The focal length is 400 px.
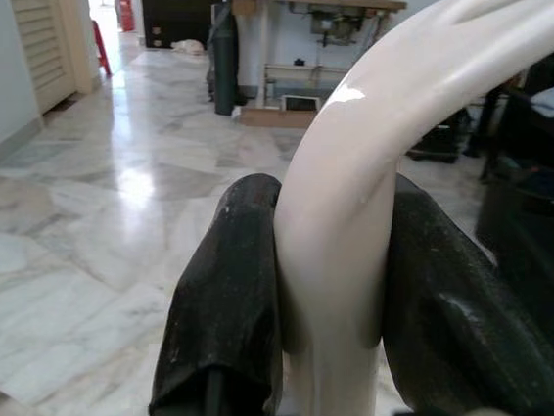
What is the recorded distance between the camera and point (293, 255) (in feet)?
0.209

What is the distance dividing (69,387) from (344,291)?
1023 millimetres

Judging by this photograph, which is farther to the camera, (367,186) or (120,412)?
(120,412)

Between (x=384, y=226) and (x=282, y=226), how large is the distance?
0.016m

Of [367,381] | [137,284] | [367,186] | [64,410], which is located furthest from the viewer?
[137,284]

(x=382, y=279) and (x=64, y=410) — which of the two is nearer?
(x=382, y=279)

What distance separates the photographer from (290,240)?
0.208ft

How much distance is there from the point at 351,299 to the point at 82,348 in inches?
42.04

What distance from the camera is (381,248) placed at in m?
0.064

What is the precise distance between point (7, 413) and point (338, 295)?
1050 mm

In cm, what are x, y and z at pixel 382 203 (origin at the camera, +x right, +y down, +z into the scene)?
(1.6, -0.1, 6.0)

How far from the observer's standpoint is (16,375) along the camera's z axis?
2.968 ft

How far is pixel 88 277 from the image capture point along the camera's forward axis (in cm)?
116.6

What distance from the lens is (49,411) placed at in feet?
2.784

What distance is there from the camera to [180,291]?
0.207 feet

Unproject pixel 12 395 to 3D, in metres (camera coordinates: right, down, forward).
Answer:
(-0.572, 0.406, 0.870)

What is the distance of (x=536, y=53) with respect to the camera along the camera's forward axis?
0.231 ft

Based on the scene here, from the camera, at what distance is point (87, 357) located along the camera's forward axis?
0.947m

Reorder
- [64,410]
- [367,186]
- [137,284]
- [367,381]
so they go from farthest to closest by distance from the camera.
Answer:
[137,284] > [64,410] > [367,381] > [367,186]

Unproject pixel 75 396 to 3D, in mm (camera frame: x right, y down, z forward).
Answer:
(-437, 410, 872)

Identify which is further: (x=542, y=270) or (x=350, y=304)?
(x=542, y=270)
